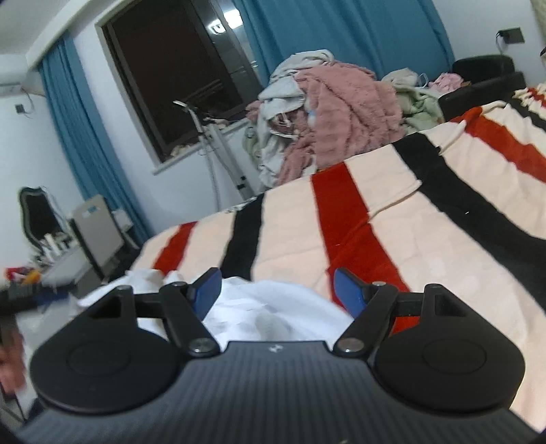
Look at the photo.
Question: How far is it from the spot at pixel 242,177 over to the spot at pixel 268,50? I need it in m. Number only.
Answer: 0.83

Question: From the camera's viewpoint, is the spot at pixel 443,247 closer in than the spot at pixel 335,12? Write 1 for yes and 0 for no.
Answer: 1

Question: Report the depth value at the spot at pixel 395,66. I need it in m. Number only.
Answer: 1.37

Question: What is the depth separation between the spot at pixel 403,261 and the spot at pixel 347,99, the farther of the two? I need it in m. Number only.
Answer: 0.71

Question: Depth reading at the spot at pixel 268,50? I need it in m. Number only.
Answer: 1.36

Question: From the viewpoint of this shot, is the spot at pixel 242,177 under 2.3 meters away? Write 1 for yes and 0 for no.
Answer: 1

